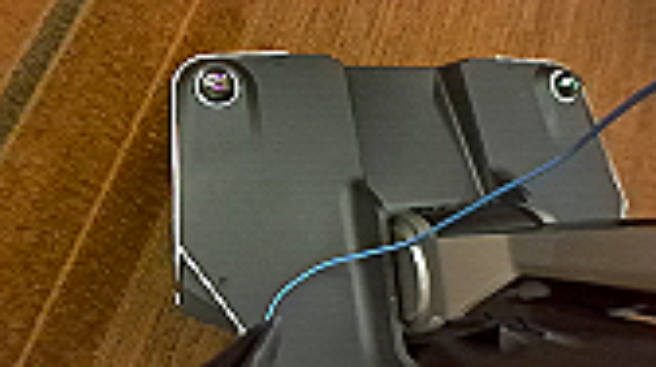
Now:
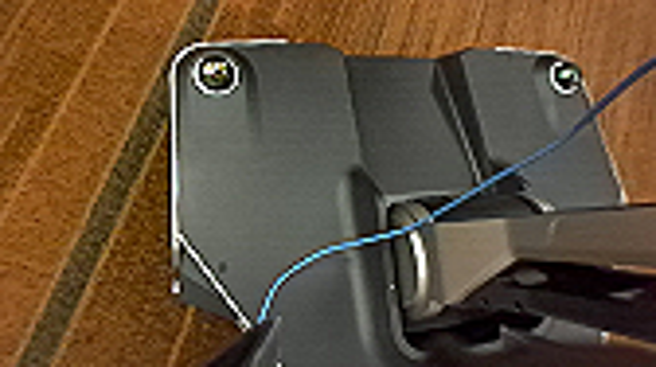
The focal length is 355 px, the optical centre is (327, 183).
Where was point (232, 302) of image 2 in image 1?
[232, 314]
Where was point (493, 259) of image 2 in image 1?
[496, 275]
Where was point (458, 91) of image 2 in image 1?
[458, 99]
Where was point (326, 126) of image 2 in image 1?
[326, 137]
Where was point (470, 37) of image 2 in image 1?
[469, 44]
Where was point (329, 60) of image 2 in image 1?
[330, 71]
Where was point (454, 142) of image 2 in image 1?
[455, 150]
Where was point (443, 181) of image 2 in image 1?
[442, 190]
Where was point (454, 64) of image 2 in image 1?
[454, 73]
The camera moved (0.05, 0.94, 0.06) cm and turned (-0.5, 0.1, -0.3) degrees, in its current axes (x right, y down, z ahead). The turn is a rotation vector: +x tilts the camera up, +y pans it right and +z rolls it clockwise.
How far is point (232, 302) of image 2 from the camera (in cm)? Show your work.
Match in image 1: (232, 314)
Lens distortion: small
Corrected for the turn = (232, 314) rotated by (0.5, -0.1, 0.3) degrees = (231, 310)
Shift in y = 310 - 302 = 8 px, too small to triangulate
Estimated depth ~ 37.8 cm
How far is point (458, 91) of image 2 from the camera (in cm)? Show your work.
Match in image 1: (458, 99)
Lens distortion: small
Corrected for the turn = (458, 99) rotated by (0.5, -0.1, 0.3) degrees = (458, 96)
Shift in y = 96 - 91 = 5 px, too small to triangulate
Estimated depth ~ 54.7 cm
